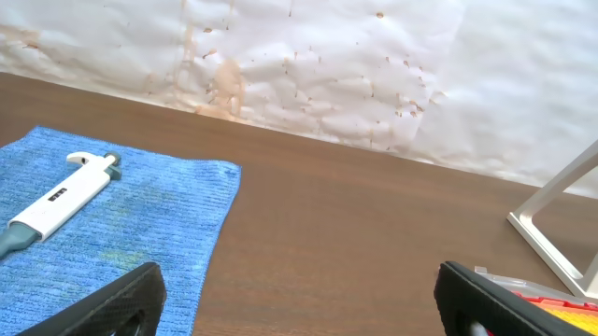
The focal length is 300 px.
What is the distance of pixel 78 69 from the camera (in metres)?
0.552

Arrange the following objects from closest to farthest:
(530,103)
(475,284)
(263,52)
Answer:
(475,284), (263,52), (530,103)

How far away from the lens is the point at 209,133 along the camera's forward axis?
0.533 m

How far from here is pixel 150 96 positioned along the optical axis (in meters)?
0.575

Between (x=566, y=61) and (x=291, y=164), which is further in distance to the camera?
(x=566, y=61)

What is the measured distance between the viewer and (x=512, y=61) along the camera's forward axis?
55.7cm

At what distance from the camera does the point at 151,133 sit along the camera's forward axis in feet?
1.599

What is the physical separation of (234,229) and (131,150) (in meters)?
0.205

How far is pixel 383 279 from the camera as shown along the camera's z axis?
333 millimetres

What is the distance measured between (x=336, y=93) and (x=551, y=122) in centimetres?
44.6

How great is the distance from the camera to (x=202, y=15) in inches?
20.19

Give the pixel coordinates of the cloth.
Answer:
(159,215)

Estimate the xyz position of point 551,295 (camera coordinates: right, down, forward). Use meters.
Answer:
(0.316, 0.154, 0.366)

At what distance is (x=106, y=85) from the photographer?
566 mm

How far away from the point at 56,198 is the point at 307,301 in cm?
26.9

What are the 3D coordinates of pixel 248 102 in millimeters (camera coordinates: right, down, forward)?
(-85, -129, 584)

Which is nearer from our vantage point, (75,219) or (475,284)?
(475,284)

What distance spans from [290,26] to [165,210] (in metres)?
0.375
